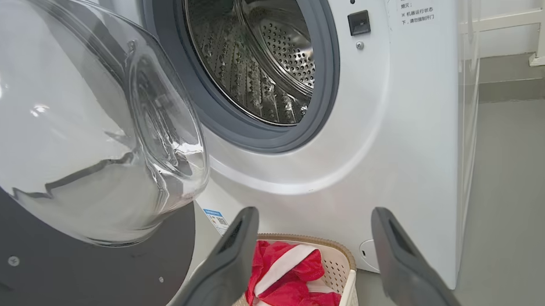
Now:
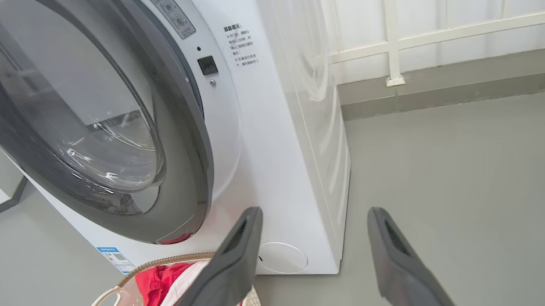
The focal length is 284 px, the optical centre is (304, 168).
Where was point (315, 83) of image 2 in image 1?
[472, 52]
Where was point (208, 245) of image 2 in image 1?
[311, 230]
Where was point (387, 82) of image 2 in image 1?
[531, 61]
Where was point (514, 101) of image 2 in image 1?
out of view
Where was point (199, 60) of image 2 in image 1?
[350, 16]
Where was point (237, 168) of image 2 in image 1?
[367, 150]
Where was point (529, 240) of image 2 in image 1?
out of view
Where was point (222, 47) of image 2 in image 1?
out of view
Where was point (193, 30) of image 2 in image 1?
out of view
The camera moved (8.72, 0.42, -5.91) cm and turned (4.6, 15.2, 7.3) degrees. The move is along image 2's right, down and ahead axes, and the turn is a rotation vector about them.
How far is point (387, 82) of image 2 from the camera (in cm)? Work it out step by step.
In image 1: (531, 61)
Lens distortion: too large to triangulate
Depth ≈ 113.2 cm
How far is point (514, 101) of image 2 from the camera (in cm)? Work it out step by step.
In image 1: out of view, so can't triangulate
Depth ≈ 94.5 cm
